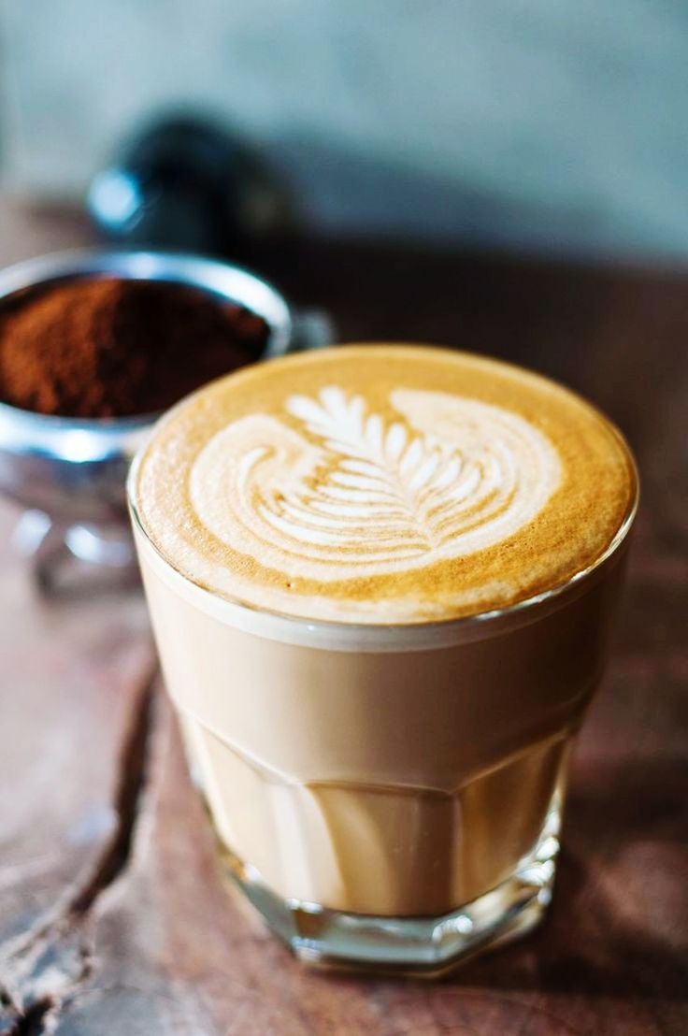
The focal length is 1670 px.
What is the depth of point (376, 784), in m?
0.283
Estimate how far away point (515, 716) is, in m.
0.279
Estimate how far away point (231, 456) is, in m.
0.297
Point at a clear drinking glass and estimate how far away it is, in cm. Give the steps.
Position in the image: (385, 757)
Endpoints: (182, 725), (564, 790)
Apparent size = √((564 − 182)² + (790 − 725)²) = 387 px
Actual size ≈ 6.7 cm
Distance = focal length × actual size ÷ apparent size = 1670 × 6.7 ÷ 387 = 28.9 cm
